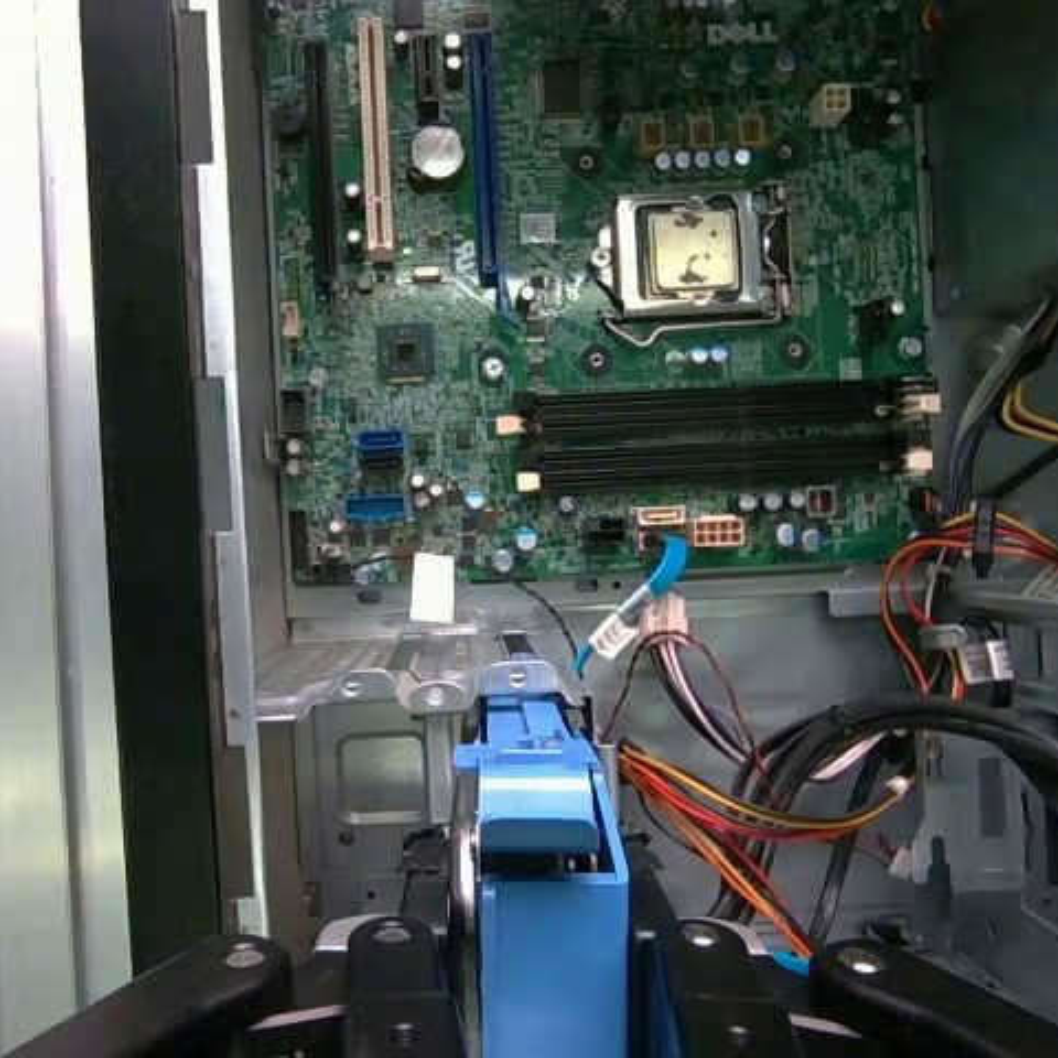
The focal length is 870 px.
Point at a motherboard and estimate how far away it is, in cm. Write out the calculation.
Location: (605, 307)
Edge pixels: (276, 294), (923, 269)
Size in pixels = √((923 − 276)² + (294 − 269)²) = 647 px
Actual size ≈ 24.5 cm
Distance = focal length × actual size ÷ size in pixels = 870 × 24.5 ÷ 647 = 32.9 cm
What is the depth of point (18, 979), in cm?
34.9
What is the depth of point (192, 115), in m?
0.177
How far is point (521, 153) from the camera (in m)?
0.327
